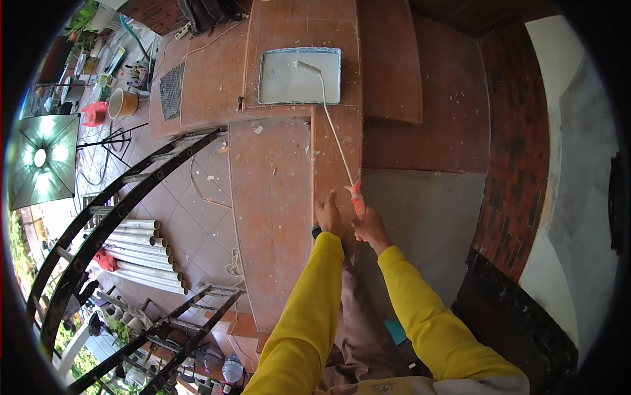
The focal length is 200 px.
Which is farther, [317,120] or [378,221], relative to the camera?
[317,120]

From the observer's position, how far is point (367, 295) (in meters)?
0.604

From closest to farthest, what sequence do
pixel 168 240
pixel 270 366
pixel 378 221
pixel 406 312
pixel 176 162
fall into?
pixel 270 366 → pixel 406 312 → pixel 378 221 → pixel 176 162 → pixel 168 240

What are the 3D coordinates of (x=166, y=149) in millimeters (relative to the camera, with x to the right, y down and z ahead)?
(-1000, -368, 1039)

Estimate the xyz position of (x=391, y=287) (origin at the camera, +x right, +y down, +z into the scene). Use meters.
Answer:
(0.168, 0.183, 0.398)

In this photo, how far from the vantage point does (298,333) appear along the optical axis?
26.7 cm

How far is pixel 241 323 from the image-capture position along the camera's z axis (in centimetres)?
169.9

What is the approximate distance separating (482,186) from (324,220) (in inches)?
65.48

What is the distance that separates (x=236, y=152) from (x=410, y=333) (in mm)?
1182

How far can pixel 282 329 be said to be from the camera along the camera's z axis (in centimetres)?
27.0

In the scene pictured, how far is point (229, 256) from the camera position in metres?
1.557

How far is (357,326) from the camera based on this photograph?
50.9 cm

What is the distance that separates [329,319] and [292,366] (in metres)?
0.123

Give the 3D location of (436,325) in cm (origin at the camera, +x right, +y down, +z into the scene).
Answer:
(22.1, 22.3, 27.1)

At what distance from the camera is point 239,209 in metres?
1.212

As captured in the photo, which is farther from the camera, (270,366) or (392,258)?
(392,258)

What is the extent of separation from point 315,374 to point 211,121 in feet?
4.061

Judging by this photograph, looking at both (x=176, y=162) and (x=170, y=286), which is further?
(x=170, y=286)

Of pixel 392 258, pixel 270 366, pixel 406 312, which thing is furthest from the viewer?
pixel 392 258

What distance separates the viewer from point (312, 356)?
0.241 meters

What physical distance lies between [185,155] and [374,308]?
108.5 cm

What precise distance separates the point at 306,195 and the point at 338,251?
0.818 m

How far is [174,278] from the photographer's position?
61.56 inches
